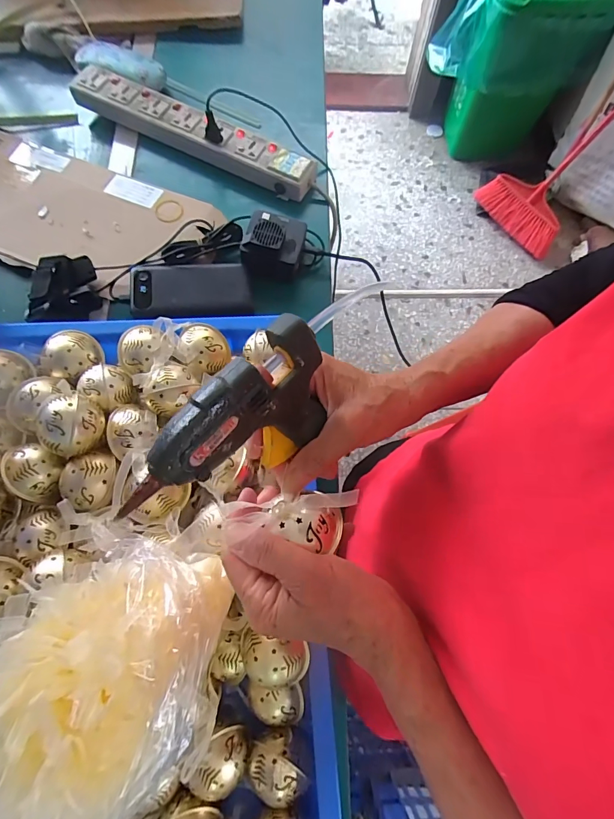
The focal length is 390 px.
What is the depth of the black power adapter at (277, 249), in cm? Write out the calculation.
Edge pixels: (282, 215), (264, 277)
True size ≈ 8.7 cm
Size in pixels = √((282 − 264)² + (277 − 215)²) = 65 px
Distance from the camera = focal length × true size / size in pixels = 390 × 8.7 / 65 = 52.2 cm
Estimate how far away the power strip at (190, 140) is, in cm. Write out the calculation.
Edge pixels: (74, 78), (312, 185)
True size ≈ 40.1 cm
Size in pixels = √((312 − 74)² + (185 − 78)²) = 261 px
Distance from the camera = focal length × true size / size in pixels = 390 × 40.1 / 261 = 59.9 cm
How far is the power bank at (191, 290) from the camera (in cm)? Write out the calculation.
Edge pixels: (130, 293), (250, 289)
True size ≈ 15.7 cm
Size in pixels = √((250 − 130)² + (293 − 289)²) = 120 px
Distance from the camera = focal length × true size / size in pixels = 390 × 15.7 / 120 = 51.0 cm
